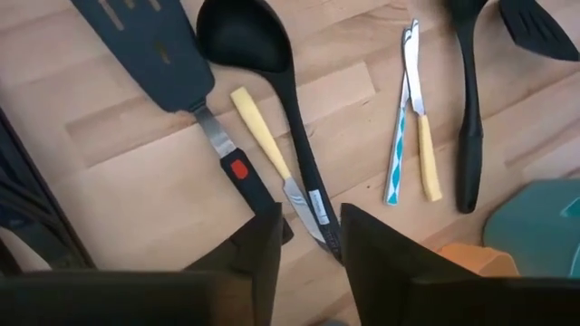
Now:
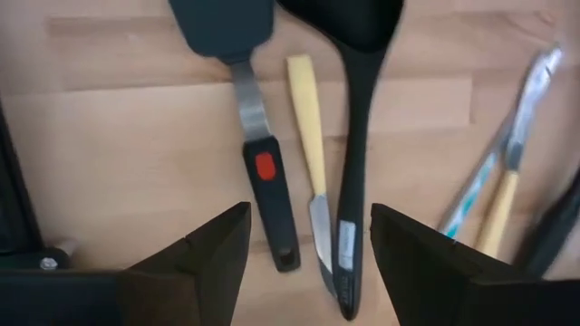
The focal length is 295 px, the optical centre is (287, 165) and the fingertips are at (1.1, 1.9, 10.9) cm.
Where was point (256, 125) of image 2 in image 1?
[224, 145]
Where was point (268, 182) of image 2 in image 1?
[246, 180]
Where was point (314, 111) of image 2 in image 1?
[261, 123]
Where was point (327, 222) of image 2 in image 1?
[302, 198]
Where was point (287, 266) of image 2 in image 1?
[285, 238]
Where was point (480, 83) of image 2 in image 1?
[372, 63]
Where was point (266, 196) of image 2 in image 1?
[247, 190]
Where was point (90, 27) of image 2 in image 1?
[93, 118]
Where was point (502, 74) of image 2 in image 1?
[385, 51]
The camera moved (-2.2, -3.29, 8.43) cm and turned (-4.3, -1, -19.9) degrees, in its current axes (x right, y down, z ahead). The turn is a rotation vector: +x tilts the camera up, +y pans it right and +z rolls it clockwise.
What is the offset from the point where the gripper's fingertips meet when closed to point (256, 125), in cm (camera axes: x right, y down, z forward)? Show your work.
Same point in image 1: (224, 145)
Lens distortion: small
With the camera's turn undone = (224, 145) rotated by (4.3, 1, 19.9) degrees = (243, 104)
Disparity in y = 104 − 125 = -21 px
Pixels from centre = 104 − 165 = -61 px
Depth = (focal length × move down − pixels from centre × move ahead) ÷ disparity = (295 × (-3.29) − (-61) × 8.43) ÷ (-21) = (-970.55 − (-514.23)) ÷ (-21) = -456.32 ÷ (-21) = 21.7 cm
Right of the camera = (x − centre x) × depth ÷ focal length = (256 − 287) × 21.7 ÷ 295 = -2.3 cm
Down from the camera = (y − centre y) × depth ÷ focal length = (125 − 165) × 21.7 ÷ 295 = -2.9 cm
Offset = (right, down, depth) − fingertips = (-2.3, -2.9, 21.7) − (1.1, 1.9, 10.9) = (-3.4, -4.8, 10.8) cm
If I closed now, would that point be between the fingertips? no
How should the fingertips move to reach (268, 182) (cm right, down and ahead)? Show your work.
Same point in image 1: (246, 180)
Lens distortion: small
With the camera's turn undone = (246, 180) rotated by (4.3, 1, 19.9) degrees = (252, 144)
Disparity in y = 144 − 182 = -38 px
Pixels from centre = 144 − 165 = -21 px
Depth = (focal length × move down − pixels from centre × move ahead) ÷ disparity = (295 × (-3.29) − (-21) × 8.43) ÷ (-38) = (-970.55 − (-177.03)) ÷ (-38) = -793.52 ÷ (-38) = 20.9 cm
Right of the camera = (x − centre x) × depth ÷ focal length = (268 − 287) × 20.9 ÷ 295 = -1.3 cm
Down from the camera = (y − centre y) × depth ÷ focal length = (182 − 165) × 20.9 ÷ 295 = 1.2 cm
Offset = (right, down, depth) − fingertips = (-1.3, 1.2, 20.9) − (1.1, 1.9, 10.9) = (-2.4, -0.7, 10.0) cm
If I closed now, would that point be between the fingertips? no
